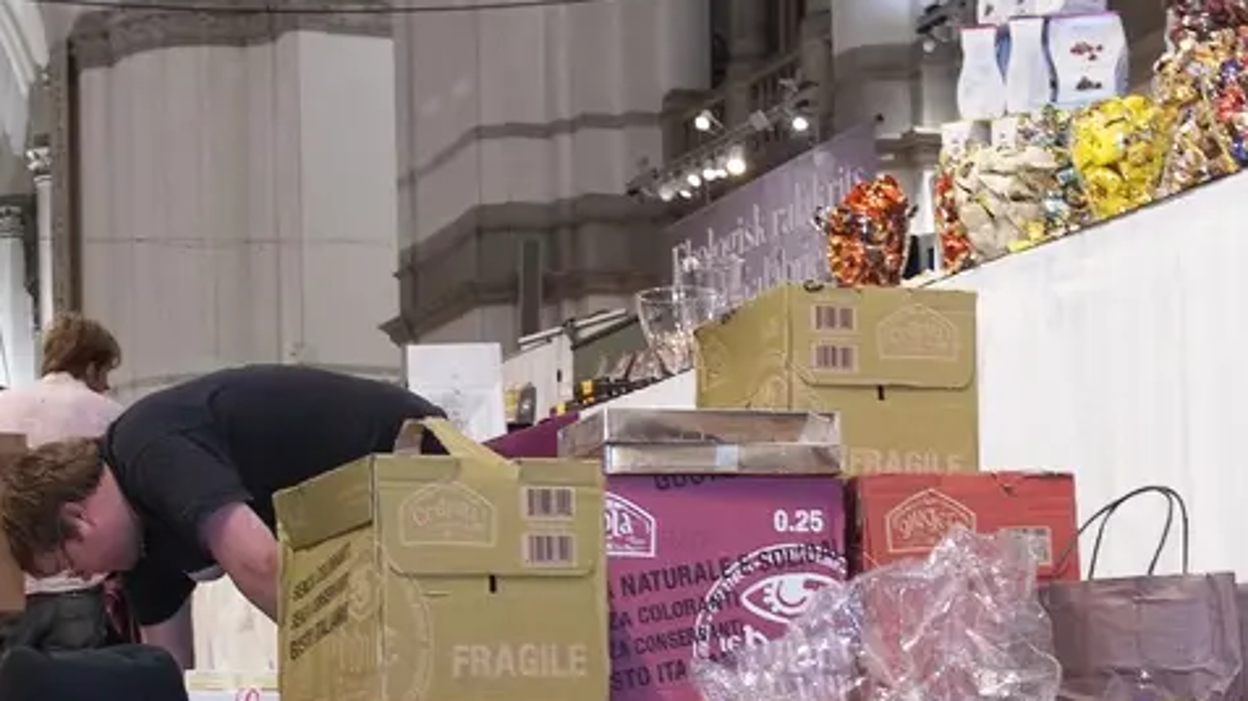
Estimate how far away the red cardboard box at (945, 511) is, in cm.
405.9
